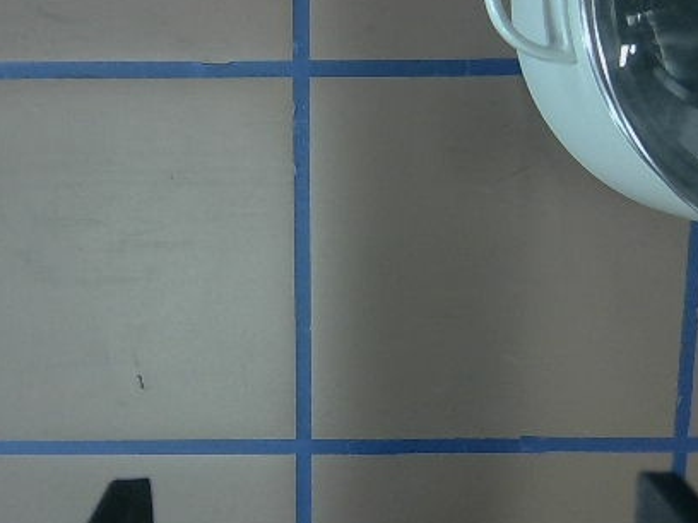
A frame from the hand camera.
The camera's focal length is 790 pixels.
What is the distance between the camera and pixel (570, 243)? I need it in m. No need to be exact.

It's roughly 0.49 metres from the lens.

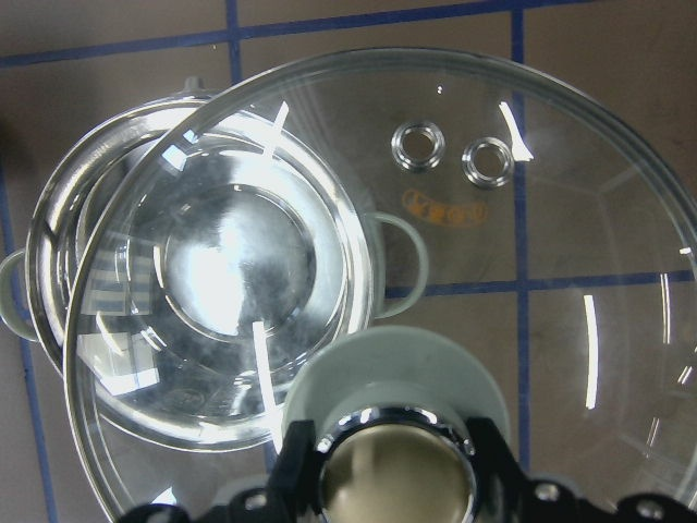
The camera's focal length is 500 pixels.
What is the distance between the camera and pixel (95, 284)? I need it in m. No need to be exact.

It's roughly 0.19 metres from the lens.

